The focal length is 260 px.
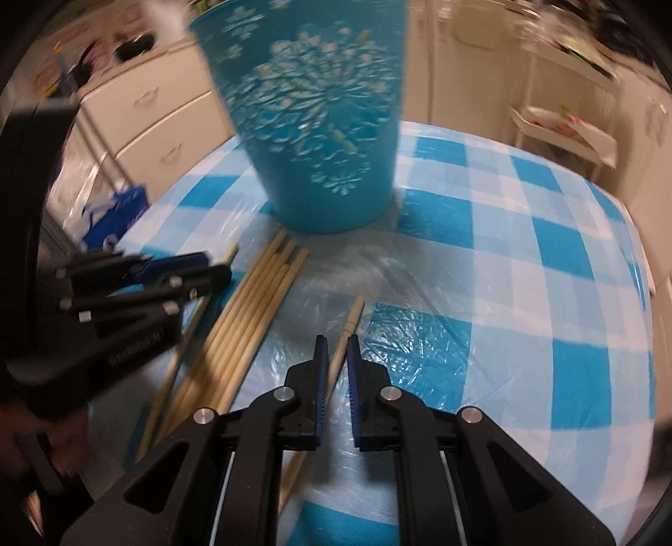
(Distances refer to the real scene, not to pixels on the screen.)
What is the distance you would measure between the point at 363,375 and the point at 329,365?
0.037 m

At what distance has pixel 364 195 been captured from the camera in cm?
15.6

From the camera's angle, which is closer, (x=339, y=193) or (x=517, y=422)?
(x=517, y=422)

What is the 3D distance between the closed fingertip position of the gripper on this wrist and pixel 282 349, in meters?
0.031

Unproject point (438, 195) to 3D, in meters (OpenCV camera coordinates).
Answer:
(0.082, -0.069, 0.190)

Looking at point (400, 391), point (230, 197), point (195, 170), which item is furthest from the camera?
point (195, 170)

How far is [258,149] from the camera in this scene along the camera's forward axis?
4.96 inches

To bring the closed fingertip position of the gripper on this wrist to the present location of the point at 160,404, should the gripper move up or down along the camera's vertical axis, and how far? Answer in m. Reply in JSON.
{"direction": "down", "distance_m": 0.037}

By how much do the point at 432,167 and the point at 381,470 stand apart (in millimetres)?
238

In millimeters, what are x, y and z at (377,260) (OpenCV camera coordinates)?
(25, -13, 160)

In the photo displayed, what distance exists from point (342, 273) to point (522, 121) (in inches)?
31.94

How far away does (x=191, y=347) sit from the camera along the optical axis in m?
0.138

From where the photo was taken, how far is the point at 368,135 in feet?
0.397

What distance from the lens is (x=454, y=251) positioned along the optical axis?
15.7cm

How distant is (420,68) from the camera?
66.2 cm

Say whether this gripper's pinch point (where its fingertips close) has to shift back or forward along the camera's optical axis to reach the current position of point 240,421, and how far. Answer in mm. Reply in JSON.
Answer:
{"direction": "back", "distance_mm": 59}

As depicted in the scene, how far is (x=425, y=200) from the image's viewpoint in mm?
188

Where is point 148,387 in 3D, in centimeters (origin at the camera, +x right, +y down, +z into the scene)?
(-12.0, 6.8, 12.1)

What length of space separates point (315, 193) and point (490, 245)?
0.123 metres

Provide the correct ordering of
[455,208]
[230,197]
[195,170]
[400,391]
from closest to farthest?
[400,391] < [455,208] < [230,197] < [195,170]

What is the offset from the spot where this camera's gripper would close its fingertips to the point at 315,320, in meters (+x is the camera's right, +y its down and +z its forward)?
(-0.013, -0.015, 0.013)

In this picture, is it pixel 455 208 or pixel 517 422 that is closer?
pixel 517 422

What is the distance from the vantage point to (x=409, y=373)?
0.388ft

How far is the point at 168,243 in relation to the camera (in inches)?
7.73

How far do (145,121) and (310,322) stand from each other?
124.5 centimetres

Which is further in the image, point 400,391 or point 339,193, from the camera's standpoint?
point 339,193

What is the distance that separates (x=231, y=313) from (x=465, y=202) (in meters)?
0.190
